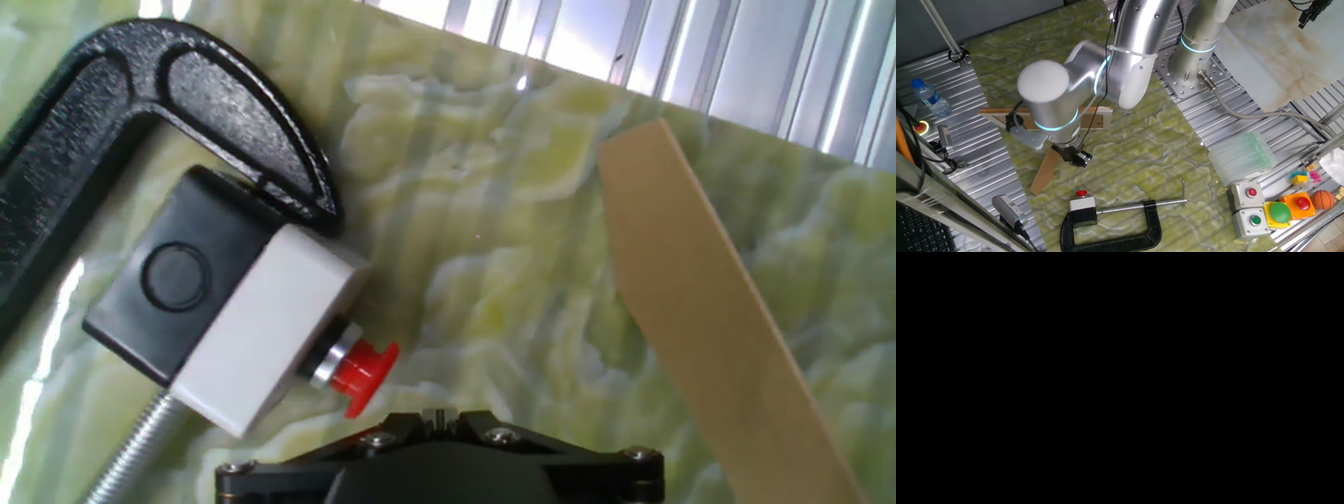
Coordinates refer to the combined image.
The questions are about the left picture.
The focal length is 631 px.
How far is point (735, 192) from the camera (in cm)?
29.8
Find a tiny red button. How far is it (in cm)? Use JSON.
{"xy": [367, 377], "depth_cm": 24.5}
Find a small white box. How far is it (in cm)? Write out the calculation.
Location: (265, 346)
Edges: (205, 417), (328, 245)
Span in the image = √((328 - 205)² + (417 - 245)²) = 211 px
Actual span ≈ 7.4 cm
Depth = focal length · actual span / span in the image = 631 · 7.4 / 211 = 22.1 cm
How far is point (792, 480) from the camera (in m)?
0.205
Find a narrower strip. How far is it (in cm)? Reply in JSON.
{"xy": [714, 322], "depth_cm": 23.0}
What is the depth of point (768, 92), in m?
0.299
